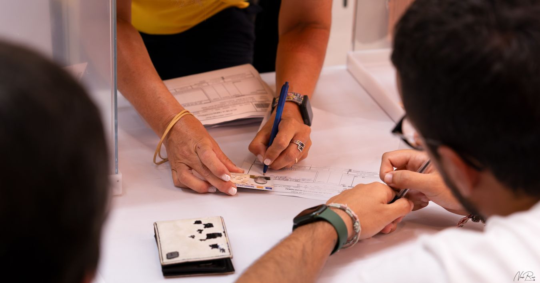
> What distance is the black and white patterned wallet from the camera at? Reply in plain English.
96.4 centimetres from the camera.
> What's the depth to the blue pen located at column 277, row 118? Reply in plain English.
That's 118.5 centimetres.
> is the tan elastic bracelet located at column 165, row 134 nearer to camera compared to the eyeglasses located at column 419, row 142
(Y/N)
N
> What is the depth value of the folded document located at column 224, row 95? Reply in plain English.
Approximately 131.5 centimetres.
